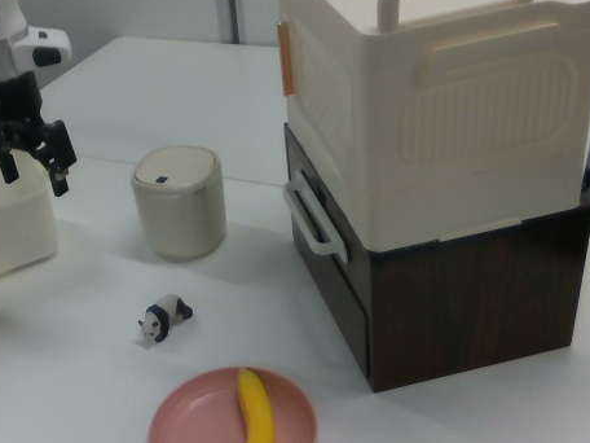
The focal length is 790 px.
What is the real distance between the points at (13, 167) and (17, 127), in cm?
9.7
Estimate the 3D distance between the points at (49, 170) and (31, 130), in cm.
5.5
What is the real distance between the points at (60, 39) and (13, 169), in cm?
21.5
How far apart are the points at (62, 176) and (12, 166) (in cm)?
9.9
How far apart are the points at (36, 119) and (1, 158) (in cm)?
10.6
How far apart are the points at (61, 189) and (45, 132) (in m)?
0.088
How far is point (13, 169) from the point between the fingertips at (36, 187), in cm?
4.7
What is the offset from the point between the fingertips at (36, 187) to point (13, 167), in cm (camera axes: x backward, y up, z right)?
-1.7, 2.7, -3.5
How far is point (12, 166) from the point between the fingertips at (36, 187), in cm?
4.9
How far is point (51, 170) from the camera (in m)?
0.989
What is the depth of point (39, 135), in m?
0.976
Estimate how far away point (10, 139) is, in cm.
100.3
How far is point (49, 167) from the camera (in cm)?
98.7
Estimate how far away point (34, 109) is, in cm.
96.4
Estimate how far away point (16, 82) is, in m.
0.940
